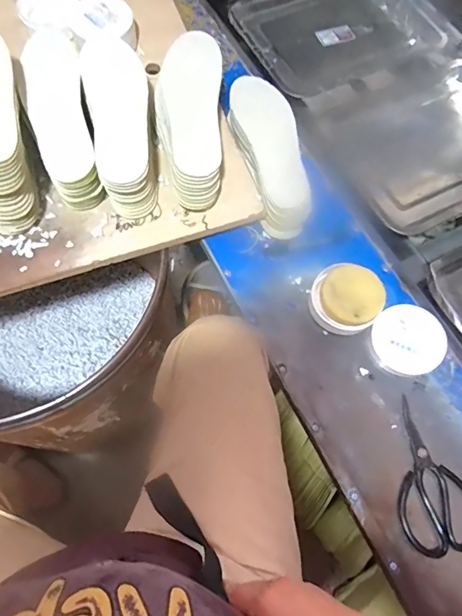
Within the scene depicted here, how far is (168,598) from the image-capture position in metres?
0.215

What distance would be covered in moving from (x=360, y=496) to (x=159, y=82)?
2.166ft

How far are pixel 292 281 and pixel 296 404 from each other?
0.191 m

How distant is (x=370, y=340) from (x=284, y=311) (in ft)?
0.429

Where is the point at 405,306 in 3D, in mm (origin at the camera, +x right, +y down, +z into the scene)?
(261, -2, 634)

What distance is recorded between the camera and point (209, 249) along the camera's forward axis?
0.667m

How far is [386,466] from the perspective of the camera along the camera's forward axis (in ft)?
1.858

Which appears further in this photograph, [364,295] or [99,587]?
[364,295]

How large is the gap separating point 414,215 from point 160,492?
55.5cm

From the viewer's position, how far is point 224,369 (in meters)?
0.560

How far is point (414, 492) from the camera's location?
551mm

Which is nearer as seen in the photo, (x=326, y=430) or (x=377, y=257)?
(x=326, y=430)

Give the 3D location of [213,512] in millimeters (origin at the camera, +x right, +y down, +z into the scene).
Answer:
(-21, 241, 483)

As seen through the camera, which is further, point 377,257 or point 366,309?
point 377,257

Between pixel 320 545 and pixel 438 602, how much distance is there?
530 mm

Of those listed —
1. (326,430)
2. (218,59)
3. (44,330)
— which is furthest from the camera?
(44,330)

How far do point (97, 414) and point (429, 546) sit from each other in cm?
53.2

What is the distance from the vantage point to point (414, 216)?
67.0cm

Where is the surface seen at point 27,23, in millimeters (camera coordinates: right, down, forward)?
(-350, -486, 707)

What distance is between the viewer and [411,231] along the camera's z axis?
66.2 cm

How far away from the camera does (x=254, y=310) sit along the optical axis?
636 mm

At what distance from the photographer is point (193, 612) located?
8.25 inches

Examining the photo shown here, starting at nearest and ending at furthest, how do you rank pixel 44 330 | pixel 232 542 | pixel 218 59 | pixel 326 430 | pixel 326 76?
pixel 232 542 → pixel 326 430 → pixel 218 59 → pixel 326 76 → pixel 44 330
